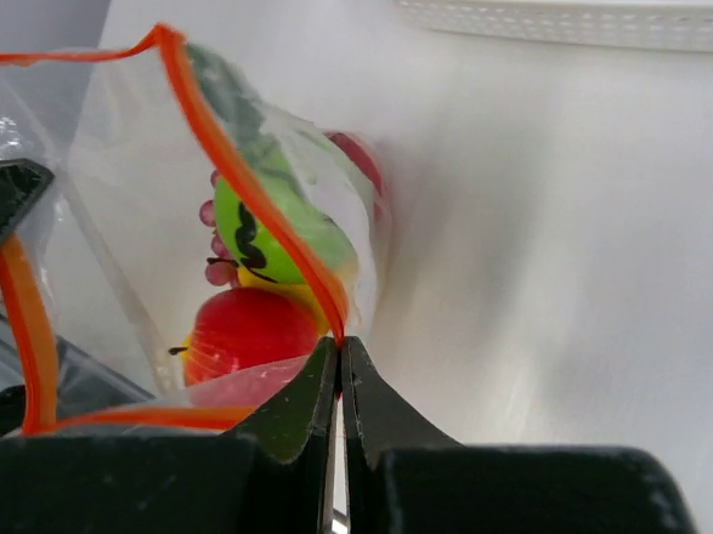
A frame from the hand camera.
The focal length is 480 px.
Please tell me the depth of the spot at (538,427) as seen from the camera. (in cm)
Roughly 29.2 centimeters from the viewpoint.
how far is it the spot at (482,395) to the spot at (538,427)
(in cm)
That's roughly 3.9 centimeters.
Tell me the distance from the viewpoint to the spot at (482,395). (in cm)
It's roughly 31.1 centimeters from the lens.
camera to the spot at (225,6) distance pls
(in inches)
Looks like 18.9 inches.
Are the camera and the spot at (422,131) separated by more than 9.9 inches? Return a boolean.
True
